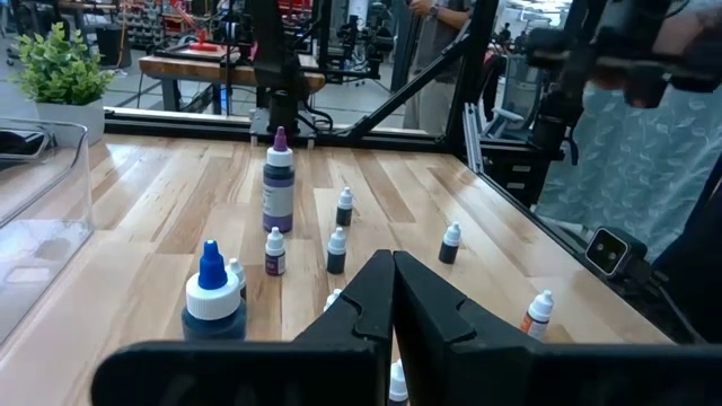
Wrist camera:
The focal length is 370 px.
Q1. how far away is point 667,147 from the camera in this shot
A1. 152.9 cm

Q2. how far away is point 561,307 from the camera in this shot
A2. 36.9 cm

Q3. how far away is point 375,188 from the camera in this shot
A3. 57.5 cm

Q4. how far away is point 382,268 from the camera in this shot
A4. 9.0 cm

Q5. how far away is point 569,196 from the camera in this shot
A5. 213.6 cm

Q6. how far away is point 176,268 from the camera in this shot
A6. 34.9 cm

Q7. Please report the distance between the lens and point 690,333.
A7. 34.5 cm

